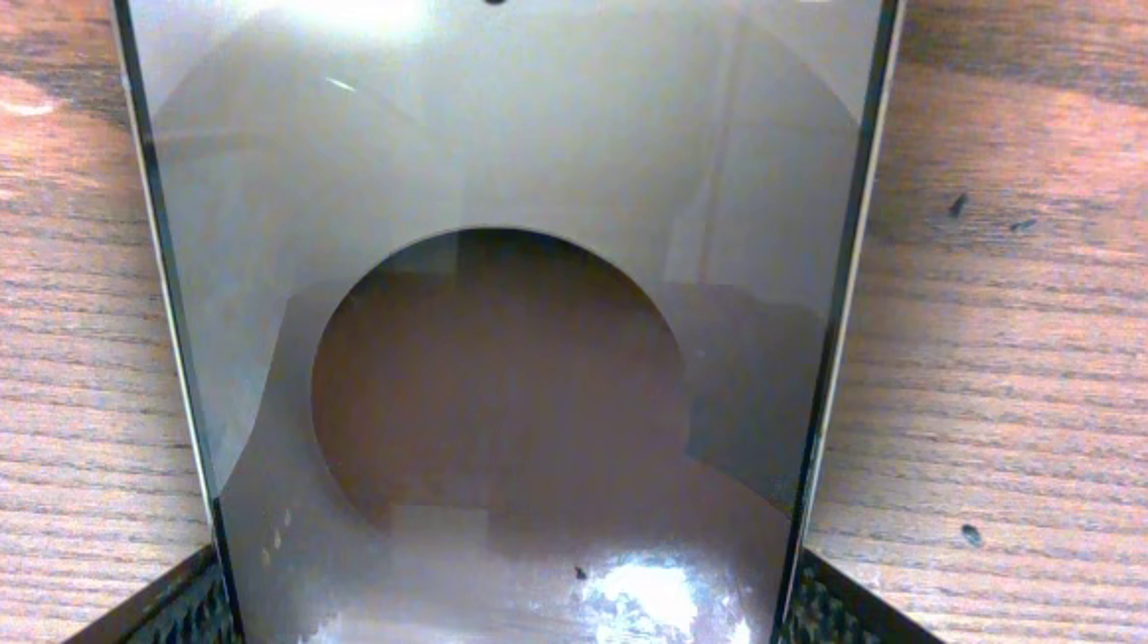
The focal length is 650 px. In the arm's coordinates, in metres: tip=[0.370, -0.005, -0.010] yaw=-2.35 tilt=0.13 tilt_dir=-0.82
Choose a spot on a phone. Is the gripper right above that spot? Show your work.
Phone: at (508, 204)
Where the gripper would land: (514, 583)
Error right in the image ≈ -0.001 m
Error up in the image ≈ 0.055 m
Image right, in the arm's axes = (cos(yaw), sin(yaw)) = (cos(-2.35), sin(-2.35)) = (-0.703, -0.711)
Image up, in the arm's axes = (-sin(yaw), cos(yaw)) = (0.711, -0.703)
Move = error right × image right + error up × image up = -0.001 × (-0.703, -0.711) + 0.055 × (0.711, -0.703) = (0.040, -0.038) m
Goal = tip + move = (0.370, -0.005) + (0.040, -0.038) = (0.410, -0.043) m
Distance to move = √(0.040² + (-0.038)²) = 0.055 m
Lined up (within 0.02 m)? 0.055 ≥ 0.02, so no
